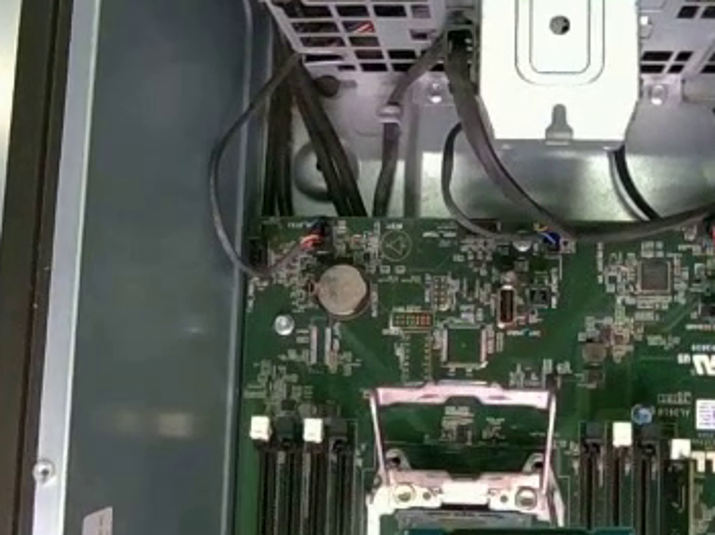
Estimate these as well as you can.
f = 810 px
### Would you say the spot at pixel column 566, row 86 sits under 0.2 meters away from the camera?
No

### How much distance separates the camera from the spot at pixel column 666, row 511? Give it in metres.
0.292

### In this picture, how far from the camera is the spot at pixel column 374, row 31? Give it in metres.
0.299

